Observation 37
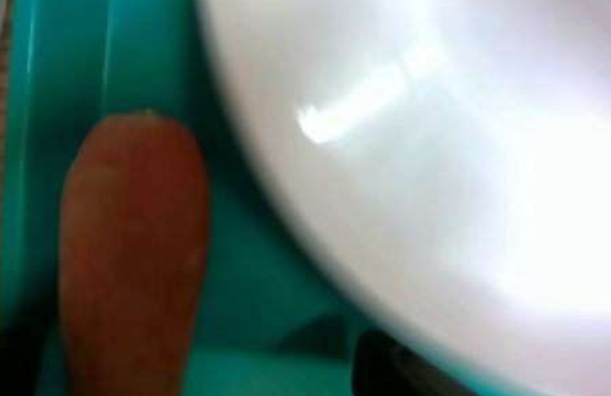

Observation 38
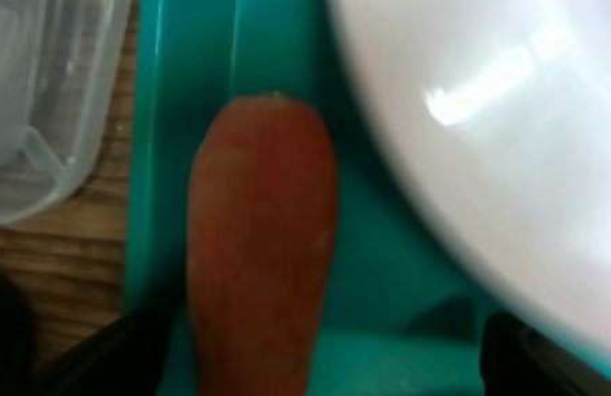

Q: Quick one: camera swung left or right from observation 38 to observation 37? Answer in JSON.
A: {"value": "right"}
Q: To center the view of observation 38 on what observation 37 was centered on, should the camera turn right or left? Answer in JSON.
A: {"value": "right"}
